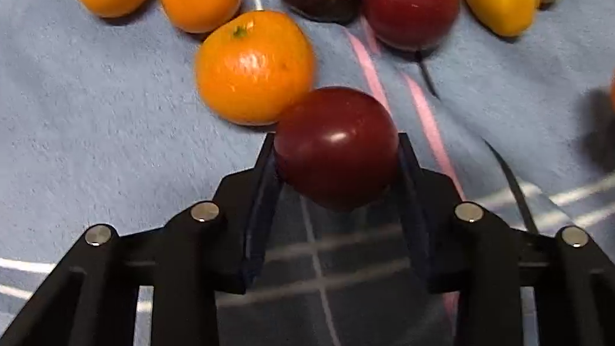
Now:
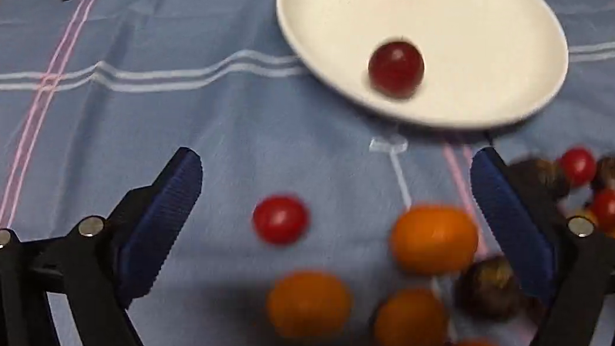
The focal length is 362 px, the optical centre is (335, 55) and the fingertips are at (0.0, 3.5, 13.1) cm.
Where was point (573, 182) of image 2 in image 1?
out of view
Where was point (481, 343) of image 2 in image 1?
[272, 12]
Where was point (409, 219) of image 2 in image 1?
out of view
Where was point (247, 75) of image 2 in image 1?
out of view
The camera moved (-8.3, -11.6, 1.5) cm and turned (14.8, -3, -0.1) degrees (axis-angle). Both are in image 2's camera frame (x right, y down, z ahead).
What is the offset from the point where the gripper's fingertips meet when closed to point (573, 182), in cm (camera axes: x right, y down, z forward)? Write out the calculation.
Same point in image 1: out of view, so can't triangulate
Estimated depth ≈ 19.4 cm
Right of the camera ≈ 16.0 cm
Down from the camera ≈ 8.6 cm
From the fingertips = (right, down, depth) - fingertips = (16.0, 8.6, 19.4) - (0.0, 3.5, 13.1) = (16.0, 5.1, 6.3) cm
Between the fingers? no
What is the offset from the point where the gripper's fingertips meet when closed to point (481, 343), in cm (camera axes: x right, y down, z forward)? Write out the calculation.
Same point in image 1: (272, 12)
Lens distortion: too large to triangulate
Estimated depth ≈ 11.9 cm
Right of the camera ≈ 6.9 cm
Down from the camera ≈ 13.6 cm
From the fingertips = (right, down, depth) - fingertips = (6.9, 13.6, 11.9) - (0.0, 3.5, 13.1) = (6.9, 10.1, -1.2) cm
Between the fingers? no
